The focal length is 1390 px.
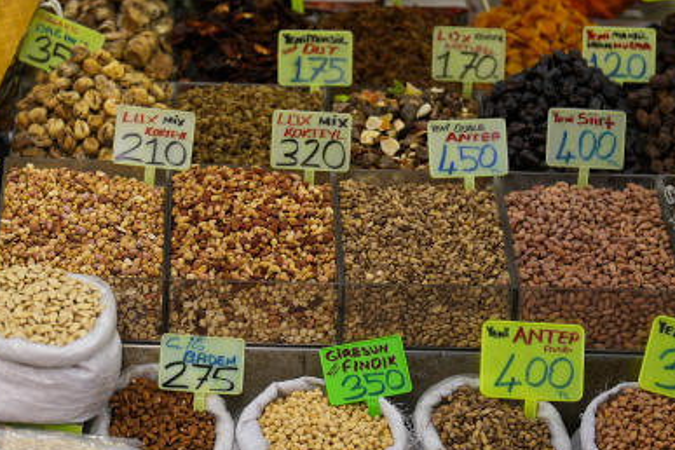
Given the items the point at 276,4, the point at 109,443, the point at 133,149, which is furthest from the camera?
the point at 276,4

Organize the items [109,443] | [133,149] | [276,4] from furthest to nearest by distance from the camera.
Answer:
[276,4] > [133,149] > [109,443]

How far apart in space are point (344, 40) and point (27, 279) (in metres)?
1.01

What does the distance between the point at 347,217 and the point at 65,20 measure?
0.89m

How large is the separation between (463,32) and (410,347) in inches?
35.1

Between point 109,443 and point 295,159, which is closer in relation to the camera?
point 109,443

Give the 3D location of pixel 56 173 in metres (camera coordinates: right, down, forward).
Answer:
(-0.58, -0.11, 2.89)

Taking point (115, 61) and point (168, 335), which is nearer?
point (168, 335)

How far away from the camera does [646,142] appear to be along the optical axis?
3.01m

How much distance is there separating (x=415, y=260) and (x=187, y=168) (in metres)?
0.56

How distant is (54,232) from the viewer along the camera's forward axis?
2.74 metres

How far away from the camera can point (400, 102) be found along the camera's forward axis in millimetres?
3097

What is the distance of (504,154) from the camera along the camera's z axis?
9.31 feet

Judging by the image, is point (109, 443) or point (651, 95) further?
point (651, 95)

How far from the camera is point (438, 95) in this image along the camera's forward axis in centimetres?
313

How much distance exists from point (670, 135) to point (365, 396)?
952mm

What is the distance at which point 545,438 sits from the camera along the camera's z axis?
8.20 feet

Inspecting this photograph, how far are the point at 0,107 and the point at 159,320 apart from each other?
0.89m

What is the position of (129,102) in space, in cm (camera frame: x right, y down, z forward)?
(-46, -27, 307)

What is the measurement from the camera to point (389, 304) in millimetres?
2637

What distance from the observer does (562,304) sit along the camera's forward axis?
2.62 metres

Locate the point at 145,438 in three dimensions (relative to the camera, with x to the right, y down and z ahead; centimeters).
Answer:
(-34, 38, 248)

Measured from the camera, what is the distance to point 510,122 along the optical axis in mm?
2993
